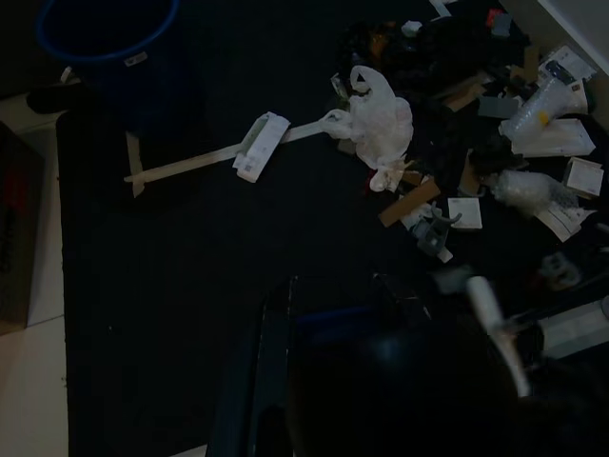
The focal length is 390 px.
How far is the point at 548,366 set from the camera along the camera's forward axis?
0.595 meters

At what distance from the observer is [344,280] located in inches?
26.76

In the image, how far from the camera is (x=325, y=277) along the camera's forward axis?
685mm

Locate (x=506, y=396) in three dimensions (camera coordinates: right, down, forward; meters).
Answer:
(0.036, 0.031, 0.070)

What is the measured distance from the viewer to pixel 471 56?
0.801 m

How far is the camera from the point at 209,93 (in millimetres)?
889

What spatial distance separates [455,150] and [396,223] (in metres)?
0.190

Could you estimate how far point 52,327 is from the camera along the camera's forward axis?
2.282ft

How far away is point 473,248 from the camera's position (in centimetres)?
68.3

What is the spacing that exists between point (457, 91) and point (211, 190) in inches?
21.90

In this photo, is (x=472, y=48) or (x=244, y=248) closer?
(x=244, y=248)

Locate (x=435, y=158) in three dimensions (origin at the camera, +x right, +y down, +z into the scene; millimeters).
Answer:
(245, -134, 755)

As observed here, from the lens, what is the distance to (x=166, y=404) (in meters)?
0.622

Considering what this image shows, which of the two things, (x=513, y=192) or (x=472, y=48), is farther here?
(x=472, y=48)

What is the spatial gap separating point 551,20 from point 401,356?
100.9 centimetres

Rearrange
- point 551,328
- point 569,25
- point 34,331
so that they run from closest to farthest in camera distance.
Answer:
point 551,328, point 34,331, point 569,25

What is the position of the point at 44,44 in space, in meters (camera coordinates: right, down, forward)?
(-0.435, -0.301, 0.634)

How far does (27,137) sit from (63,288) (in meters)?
0.400

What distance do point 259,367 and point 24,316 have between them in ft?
2.678

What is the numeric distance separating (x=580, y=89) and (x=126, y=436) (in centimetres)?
101.4

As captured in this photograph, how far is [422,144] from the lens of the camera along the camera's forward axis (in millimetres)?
780

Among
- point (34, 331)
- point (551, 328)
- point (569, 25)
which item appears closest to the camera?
point (551, 328)

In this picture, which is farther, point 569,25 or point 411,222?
point 569,25
